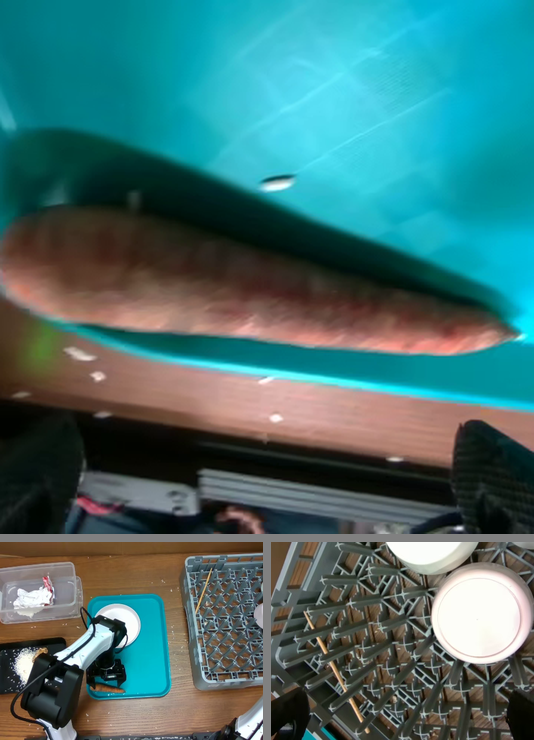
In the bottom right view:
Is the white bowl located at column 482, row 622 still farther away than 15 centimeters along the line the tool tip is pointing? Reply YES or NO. NO
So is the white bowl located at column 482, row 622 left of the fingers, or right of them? right
